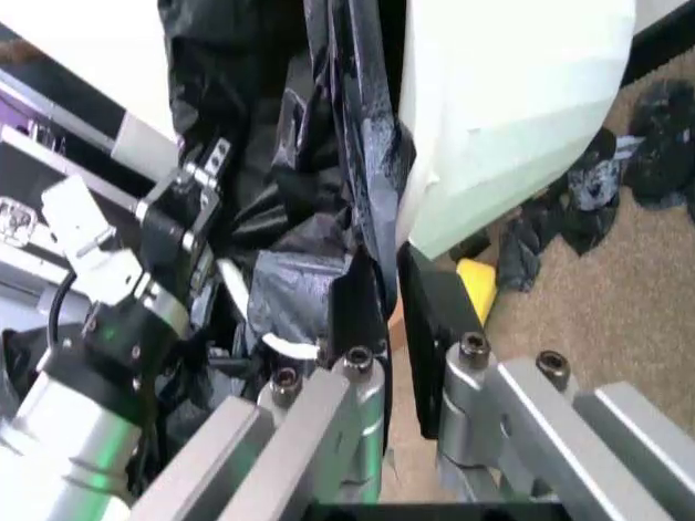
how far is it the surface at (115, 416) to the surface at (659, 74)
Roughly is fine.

roughly 62 centimeters

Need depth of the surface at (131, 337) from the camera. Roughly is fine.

Somewhere near 22 centimeters.

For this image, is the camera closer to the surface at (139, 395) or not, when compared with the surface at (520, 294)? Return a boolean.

True

